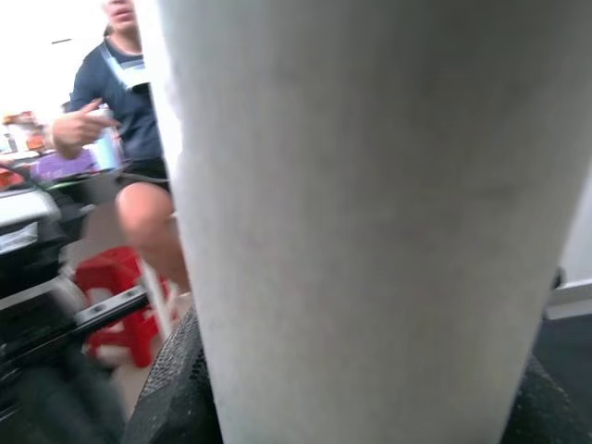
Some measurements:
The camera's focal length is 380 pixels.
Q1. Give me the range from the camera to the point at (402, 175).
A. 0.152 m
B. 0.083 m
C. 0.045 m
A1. C

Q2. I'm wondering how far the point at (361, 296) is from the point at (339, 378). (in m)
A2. 0.014 m

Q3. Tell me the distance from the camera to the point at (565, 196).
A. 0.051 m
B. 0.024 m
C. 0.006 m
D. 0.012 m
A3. A

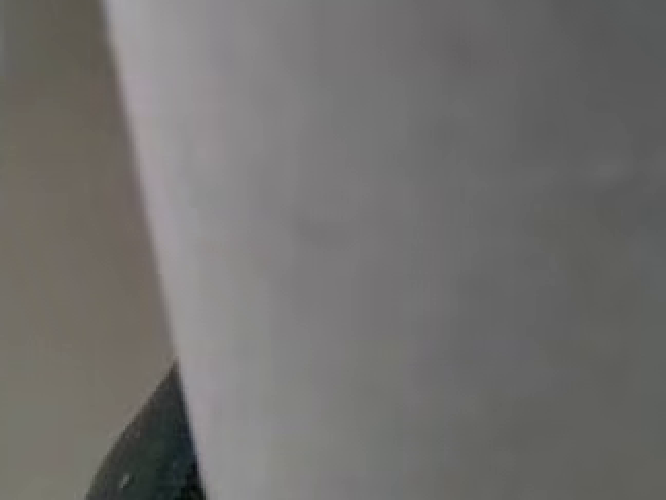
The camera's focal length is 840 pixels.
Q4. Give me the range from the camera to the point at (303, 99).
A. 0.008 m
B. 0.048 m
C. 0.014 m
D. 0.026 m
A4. B

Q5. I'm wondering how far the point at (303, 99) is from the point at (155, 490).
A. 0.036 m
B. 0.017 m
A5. A

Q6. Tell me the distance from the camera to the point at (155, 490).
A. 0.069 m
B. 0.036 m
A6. A

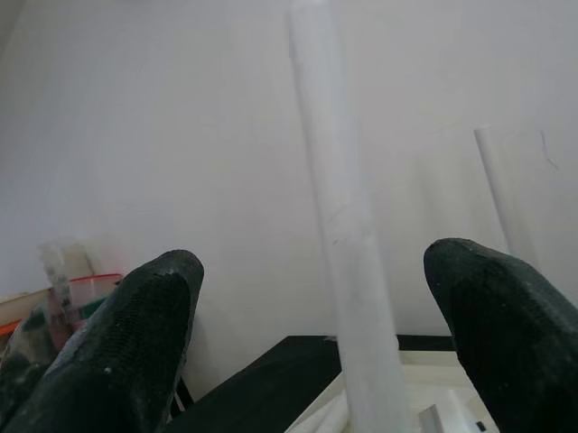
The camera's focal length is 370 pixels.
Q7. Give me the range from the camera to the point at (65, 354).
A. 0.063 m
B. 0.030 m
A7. A

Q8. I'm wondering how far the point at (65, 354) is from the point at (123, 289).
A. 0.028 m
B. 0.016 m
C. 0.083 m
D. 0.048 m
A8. B

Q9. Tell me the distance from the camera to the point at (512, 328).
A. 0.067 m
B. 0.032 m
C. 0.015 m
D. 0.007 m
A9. A

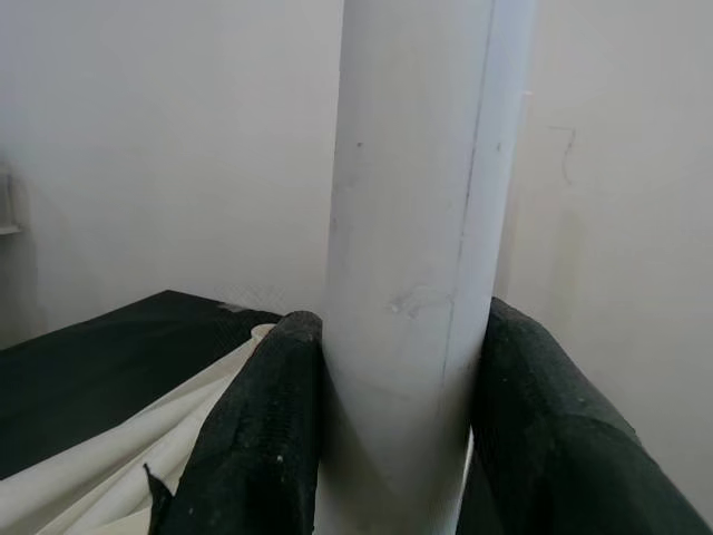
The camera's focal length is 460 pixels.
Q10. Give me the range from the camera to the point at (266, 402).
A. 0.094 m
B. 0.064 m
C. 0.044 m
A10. B

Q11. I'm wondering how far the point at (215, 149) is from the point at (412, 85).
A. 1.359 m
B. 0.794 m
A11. B

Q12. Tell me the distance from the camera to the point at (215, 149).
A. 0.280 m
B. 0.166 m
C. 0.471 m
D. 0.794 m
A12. D

